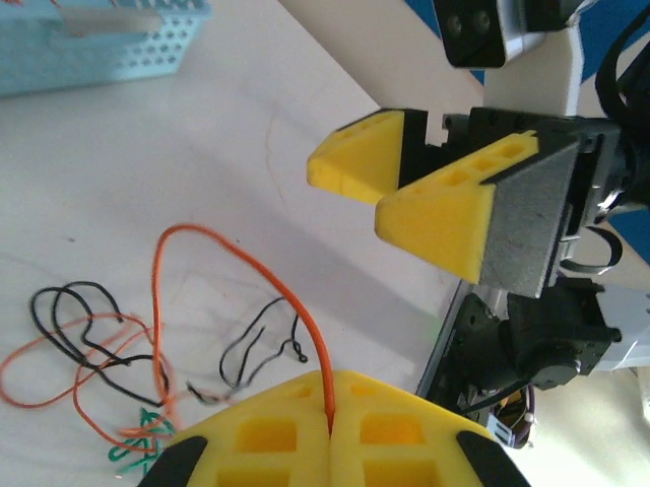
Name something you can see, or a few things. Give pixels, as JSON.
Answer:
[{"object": "orange cable", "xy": [266, 273]}]

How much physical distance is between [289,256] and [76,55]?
0.237 meters

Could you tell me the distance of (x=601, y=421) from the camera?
541 mm

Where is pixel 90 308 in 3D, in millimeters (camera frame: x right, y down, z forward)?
(-157, 44, 264)

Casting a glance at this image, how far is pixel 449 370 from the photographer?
1.343ft

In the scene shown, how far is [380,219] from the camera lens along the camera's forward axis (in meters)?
0.141

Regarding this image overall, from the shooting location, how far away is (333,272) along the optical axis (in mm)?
402

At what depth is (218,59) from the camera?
472 mm

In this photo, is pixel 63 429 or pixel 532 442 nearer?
pixel 63 429

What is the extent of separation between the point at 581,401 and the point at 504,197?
0.557 meters

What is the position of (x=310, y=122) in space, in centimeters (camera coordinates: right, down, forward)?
(-2.0, -15.4, 51.0)

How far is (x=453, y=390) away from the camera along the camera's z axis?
0.397 metres

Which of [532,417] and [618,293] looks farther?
[532,417]

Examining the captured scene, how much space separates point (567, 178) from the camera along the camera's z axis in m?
0.134

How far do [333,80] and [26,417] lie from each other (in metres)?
0.539

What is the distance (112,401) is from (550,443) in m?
0.471

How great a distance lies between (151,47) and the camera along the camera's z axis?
353 mm
